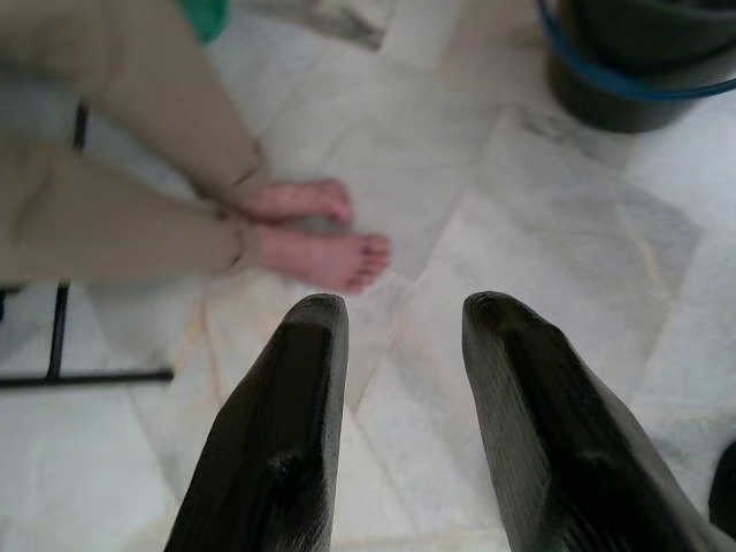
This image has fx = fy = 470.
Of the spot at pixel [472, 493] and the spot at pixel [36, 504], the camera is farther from the spot at pixel [36, 504].
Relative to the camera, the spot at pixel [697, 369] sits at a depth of 24.0 inches.
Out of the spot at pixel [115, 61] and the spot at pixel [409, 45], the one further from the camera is the spot at pixel [409, 45].
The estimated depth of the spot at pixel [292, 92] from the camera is 32.7 inches.
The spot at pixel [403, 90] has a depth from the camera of 31.0 inches.
